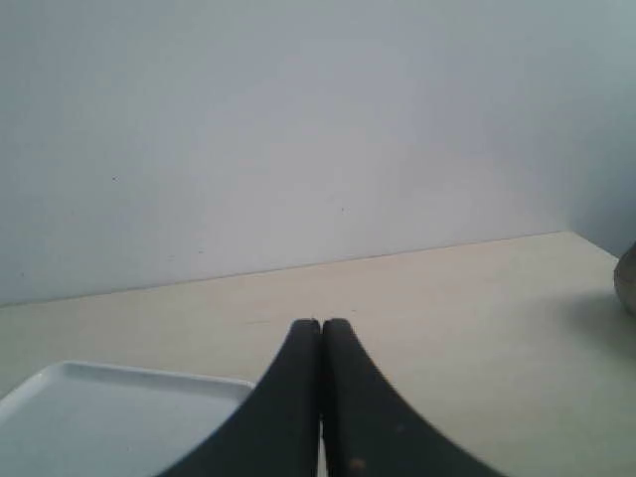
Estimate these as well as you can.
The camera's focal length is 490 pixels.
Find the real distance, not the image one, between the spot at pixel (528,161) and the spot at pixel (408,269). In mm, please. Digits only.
227
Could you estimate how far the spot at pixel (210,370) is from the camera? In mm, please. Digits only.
499
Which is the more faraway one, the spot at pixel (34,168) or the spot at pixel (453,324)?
spot at pixel (34,168)
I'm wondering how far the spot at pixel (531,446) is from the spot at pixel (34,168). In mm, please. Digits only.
627
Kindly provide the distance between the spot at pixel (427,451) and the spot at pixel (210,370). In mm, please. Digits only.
466
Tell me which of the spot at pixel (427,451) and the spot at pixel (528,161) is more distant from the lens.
spot at pixel (528,161)
